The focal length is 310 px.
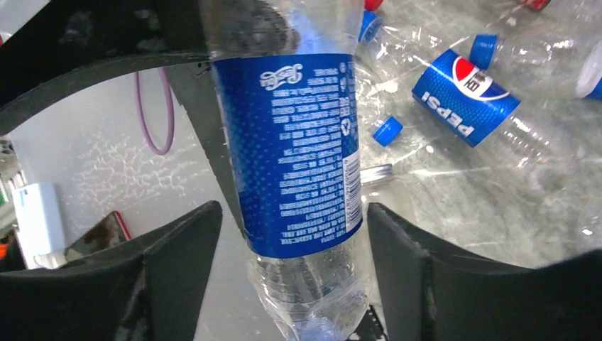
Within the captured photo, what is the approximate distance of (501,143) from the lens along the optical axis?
30.0 centimetres

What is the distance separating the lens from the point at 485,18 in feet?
0.989

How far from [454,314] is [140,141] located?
49.2 cm

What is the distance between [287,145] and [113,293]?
0.069 meters

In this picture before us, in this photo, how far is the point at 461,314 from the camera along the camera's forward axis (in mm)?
60

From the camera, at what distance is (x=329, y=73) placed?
11.3 centimetres

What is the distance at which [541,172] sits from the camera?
0.291 metres

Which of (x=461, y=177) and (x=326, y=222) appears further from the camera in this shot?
(x=461, y=177)

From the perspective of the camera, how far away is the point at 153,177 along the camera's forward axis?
1.494 ft

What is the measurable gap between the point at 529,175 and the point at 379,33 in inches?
8.08

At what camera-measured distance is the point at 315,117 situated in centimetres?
11.3

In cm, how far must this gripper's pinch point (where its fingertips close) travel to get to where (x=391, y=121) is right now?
19.8

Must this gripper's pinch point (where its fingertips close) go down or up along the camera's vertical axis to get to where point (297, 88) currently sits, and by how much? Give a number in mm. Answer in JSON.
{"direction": "up", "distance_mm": 47}

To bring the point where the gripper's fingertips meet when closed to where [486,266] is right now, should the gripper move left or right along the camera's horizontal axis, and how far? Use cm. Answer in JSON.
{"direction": "right", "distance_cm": 4.7}

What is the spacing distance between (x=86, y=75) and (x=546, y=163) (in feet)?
1.165

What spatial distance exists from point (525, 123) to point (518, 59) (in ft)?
0.194

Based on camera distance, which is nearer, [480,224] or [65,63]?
[65,63]

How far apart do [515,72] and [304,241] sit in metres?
0.266

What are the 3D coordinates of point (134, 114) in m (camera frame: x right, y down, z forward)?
(-0.261, -0.082, 0.463)

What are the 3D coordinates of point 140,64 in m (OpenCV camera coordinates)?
(-0.062, -0.039, 0.113)

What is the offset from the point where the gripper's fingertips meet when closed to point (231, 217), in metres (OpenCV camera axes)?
(-0.095, 0.045, 0.262)

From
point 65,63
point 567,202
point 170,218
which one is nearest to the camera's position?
point 65,63

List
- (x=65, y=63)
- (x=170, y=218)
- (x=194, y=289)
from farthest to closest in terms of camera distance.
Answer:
(x=170, y=218)
(x=194, y=289)
(x=65, y=63)

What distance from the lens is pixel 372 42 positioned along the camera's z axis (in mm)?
337

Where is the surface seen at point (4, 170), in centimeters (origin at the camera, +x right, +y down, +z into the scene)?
(-57.8, 0.3, 58.3)

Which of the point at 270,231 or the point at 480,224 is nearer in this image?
the point at 270,231

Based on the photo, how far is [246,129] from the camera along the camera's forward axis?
11.5 cm
